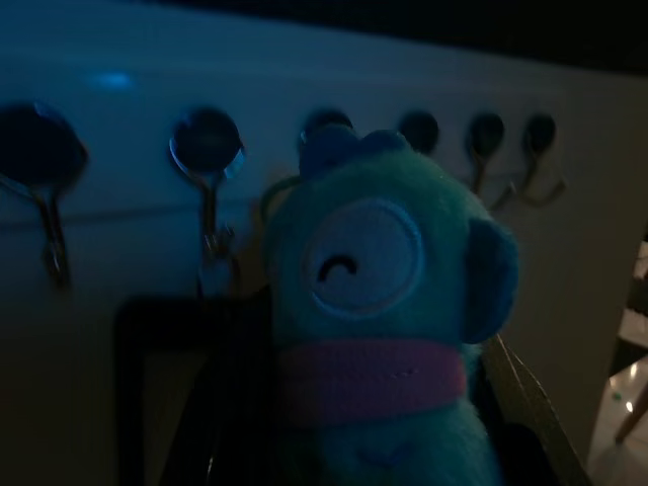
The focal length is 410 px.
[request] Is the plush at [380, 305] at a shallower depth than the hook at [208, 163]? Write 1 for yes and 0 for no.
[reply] 1
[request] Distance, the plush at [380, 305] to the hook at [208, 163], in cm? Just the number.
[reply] 7.5
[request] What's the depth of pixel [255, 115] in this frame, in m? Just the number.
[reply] 0.128
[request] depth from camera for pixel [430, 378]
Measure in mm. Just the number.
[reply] 67
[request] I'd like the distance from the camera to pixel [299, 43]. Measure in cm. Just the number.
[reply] 13.3
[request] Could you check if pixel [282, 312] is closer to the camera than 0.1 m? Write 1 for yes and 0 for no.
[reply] 1
